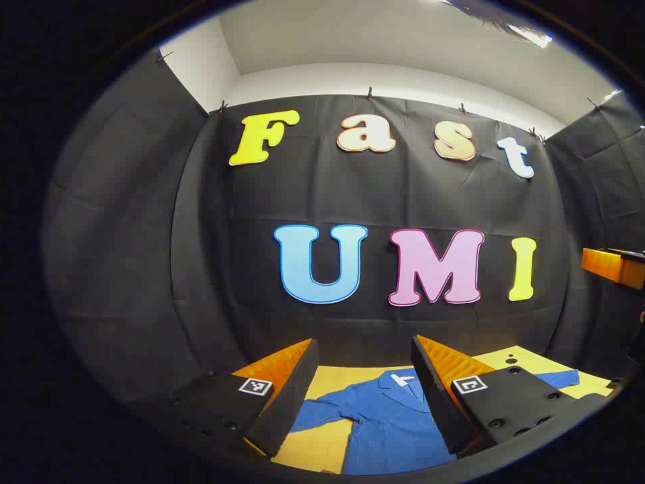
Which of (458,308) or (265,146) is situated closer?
(458,308)

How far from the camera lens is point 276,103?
92.9 cm

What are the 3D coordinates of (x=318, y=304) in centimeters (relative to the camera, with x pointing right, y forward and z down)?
(-2.0, 77.2, 26.2)

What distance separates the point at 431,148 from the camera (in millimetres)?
762

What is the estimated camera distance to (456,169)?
729 millimetres

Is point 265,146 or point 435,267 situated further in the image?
point 265,146

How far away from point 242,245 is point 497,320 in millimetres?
1124

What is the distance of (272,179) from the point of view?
2.800ft

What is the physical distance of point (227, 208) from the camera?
0.873 metres

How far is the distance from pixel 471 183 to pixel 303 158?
72.8cm

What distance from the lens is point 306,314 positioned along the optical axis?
2.549 ft

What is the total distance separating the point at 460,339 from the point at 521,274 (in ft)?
1.369

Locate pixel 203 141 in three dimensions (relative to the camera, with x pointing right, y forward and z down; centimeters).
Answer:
(-69.9, 95.1, -62.7)

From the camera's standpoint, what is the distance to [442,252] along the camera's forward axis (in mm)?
690

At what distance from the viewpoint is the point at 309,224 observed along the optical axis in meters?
0.805

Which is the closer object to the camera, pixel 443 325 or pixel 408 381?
pixel 408 381

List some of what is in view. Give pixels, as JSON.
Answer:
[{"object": "blue collared garment", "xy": [379, 420]}, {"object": "yellow table", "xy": [325, 447]}]

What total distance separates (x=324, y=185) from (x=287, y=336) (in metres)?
0.695
